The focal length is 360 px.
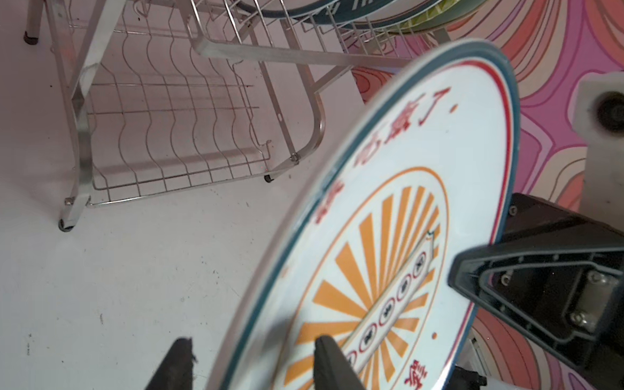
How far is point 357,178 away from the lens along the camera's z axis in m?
0.099

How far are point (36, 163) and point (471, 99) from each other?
1.418 feet

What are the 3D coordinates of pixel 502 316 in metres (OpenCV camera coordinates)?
(0.091, 0.055, 0.203)

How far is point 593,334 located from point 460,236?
8.2 centimetres

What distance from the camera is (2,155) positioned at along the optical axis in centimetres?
34.0

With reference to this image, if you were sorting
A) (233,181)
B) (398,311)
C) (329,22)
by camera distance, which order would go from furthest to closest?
(233,181), (329,22), (398,311)

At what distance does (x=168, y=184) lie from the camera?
46.9cm

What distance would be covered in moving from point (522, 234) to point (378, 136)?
0.504ft

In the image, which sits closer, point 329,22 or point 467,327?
point 467,327

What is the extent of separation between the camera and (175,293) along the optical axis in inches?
17.28

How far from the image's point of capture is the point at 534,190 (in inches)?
29.54

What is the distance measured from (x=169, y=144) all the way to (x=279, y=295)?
0.461 metres

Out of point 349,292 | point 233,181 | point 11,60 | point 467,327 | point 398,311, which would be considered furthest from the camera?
point 233,181

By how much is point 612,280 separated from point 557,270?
0.020m

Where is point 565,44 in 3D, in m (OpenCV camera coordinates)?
(0.431, -0.249, 0.680)

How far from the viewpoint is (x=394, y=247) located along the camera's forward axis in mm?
136

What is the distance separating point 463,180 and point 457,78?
5.9cm

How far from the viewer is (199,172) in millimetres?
505

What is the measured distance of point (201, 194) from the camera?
0.501 metres

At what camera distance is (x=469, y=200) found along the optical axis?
173 mm

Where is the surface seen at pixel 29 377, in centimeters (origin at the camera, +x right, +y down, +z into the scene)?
(-26.9, 16.2, 32.0)
